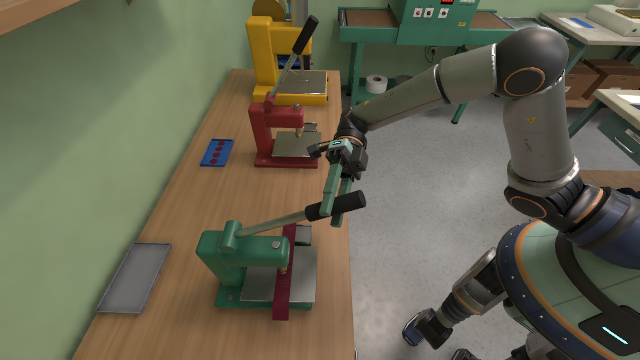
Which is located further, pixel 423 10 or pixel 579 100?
pixel 579 100

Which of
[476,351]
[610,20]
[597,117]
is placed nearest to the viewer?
[476,351]

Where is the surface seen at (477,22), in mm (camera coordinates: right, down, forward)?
(1338, -1338, 2098)

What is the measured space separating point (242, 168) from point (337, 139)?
626 millimetres

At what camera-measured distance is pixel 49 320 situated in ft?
1.83

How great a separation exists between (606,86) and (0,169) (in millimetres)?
3955

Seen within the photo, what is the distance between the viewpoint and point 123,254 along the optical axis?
76.3 centimetres

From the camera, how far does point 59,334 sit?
581 millimetres

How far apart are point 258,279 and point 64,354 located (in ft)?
1.58

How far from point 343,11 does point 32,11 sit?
2435 millimetres

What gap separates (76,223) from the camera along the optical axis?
614 millimetres

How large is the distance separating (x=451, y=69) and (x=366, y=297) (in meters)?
1.43

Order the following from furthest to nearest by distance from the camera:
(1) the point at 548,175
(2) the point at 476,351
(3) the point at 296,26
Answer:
1. (2) the point at 476,351
2. (3) the point at 296,26
3. (1) the point at 548,175

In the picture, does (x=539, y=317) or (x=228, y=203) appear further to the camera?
(x=228, y=203)

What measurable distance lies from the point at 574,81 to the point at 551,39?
10.035 ft

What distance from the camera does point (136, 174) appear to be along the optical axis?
80.9 cm

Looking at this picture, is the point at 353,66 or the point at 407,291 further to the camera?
the point at 353,66

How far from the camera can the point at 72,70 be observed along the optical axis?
0.59 m

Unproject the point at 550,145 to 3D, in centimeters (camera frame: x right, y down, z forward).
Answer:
(35.3, -5.3, 37.8)

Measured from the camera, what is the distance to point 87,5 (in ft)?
2.06

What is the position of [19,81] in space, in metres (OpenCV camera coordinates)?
(-0.600, -0.197, 0.493)

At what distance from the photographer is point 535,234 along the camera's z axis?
23.95 inches

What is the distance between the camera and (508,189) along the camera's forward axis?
1.672ft
